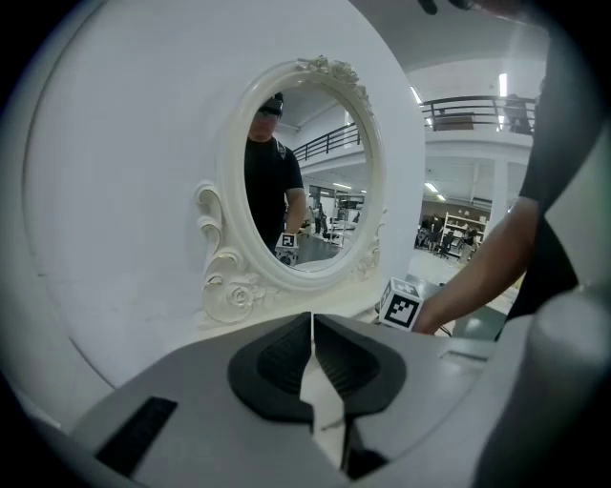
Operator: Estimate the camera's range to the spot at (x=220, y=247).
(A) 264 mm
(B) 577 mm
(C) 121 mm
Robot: (A) 264 mm
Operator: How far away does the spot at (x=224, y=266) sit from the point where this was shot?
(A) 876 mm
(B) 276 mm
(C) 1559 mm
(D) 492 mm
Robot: (B) 276 mm
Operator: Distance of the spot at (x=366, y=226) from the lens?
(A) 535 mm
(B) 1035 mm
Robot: (A) 535 mm
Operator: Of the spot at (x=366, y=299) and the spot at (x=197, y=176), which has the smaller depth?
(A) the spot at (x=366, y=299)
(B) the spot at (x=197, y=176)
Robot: (B) the spot at (x=197, y=176)
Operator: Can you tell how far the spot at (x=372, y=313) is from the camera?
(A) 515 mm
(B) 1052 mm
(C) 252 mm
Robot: (A) 515 mm
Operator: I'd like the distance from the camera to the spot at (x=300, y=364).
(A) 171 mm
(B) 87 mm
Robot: (B) 87 mm
